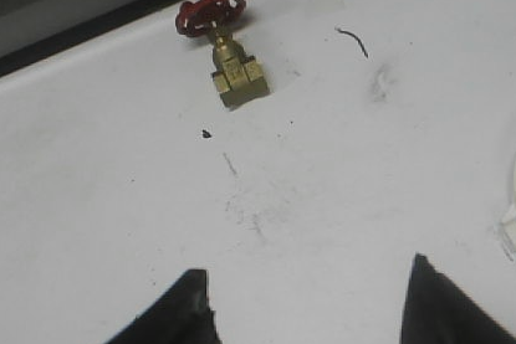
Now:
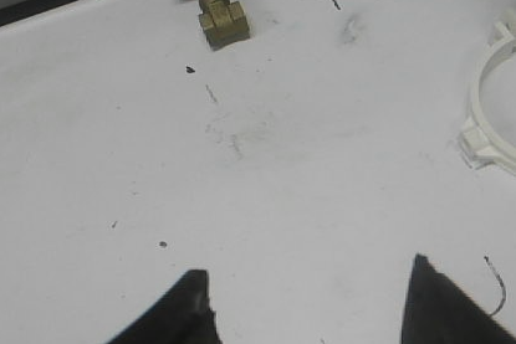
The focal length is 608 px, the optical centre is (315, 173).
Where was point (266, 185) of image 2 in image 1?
[291, 278]
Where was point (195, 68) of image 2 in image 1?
[212, 132]
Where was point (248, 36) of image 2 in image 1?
[267, 92]
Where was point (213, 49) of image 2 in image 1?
[230, 108]
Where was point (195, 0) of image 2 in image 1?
[208, 48]
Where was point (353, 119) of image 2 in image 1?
[383, 199]
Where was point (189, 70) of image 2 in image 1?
[205, 134]
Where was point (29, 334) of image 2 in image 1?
out of view
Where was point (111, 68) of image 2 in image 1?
[122, 131]
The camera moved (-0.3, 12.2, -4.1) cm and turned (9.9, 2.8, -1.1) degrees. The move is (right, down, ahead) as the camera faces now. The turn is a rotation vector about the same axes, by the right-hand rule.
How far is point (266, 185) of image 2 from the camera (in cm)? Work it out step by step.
In image 1: (291, 278)
Lens distortion: small
With the camera's turn undone = (291, 278) rotated by (-9.9, -2.8, 1.1) degrees = (256, 390)
Parallax in y = 390 - 185 = 205 px
Pixels from centre = 390 - 173 = 217 px
Depth = (focal length * move down - pixels from centre * move ahead) / parallax = (608 * 12.2 - 217 * (-4.1)) / 205 = (7417.6 - (-889.7)) / 205 = 8307.3 / 205 = 40.5 cm
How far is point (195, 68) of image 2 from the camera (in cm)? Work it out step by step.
In image 1: (212, 132)
Lens distortion: small
With the camera's turn undone = (212, 132) rotated by (-9.9, -2.8, 1.1) degrees = (181, 235)
Parallax in y = 235 - 68 = 167 px
Pixels from centre = 235 - 173 = 62 px
Depth = (focal length * move down - pixels from centre * move ahead) / parallax = (608 * 12.2 - 62 * (-4.1)) / 167 = (7417.6 - (-254.2)) / 167 = 7671.8 / 167 = 45.9 cm
